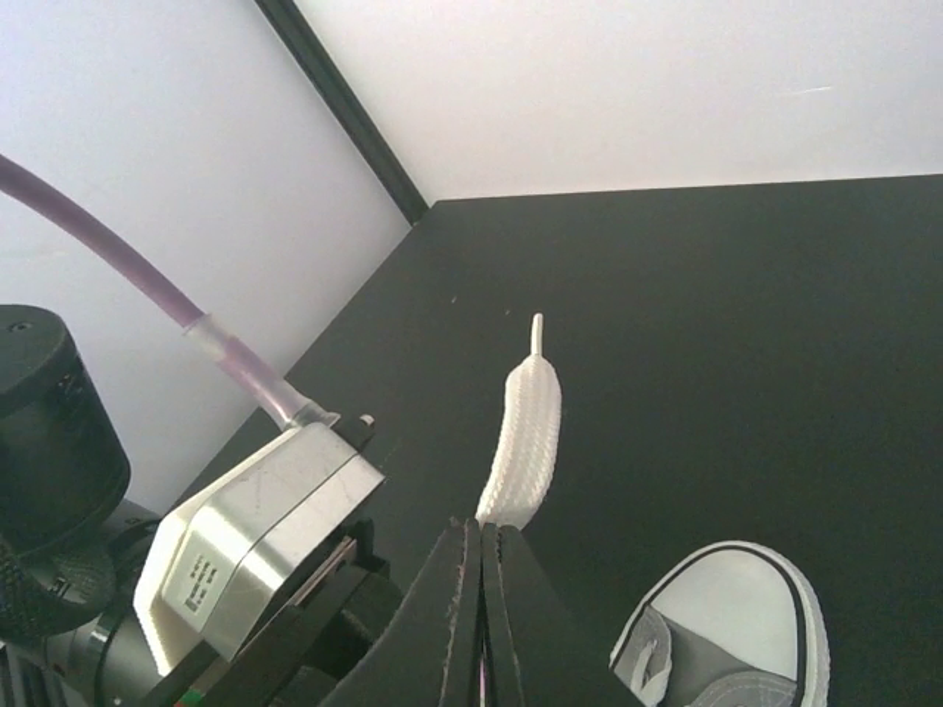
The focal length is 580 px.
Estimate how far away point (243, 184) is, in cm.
72.7
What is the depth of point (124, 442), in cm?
68.5
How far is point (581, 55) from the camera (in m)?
0.533
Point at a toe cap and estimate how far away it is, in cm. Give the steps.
Position in the image: (737, 606)
Opposite edges: (720, 647), (771, 559)
Apparent size = √((771 - 720)² + (647 - 559)²) = 102 px
Physical size ≈ 4.8 cm
Distance from the camera = focal length × physical size / apparent size = 580 × 4.8 / 102 = 27.3 cm
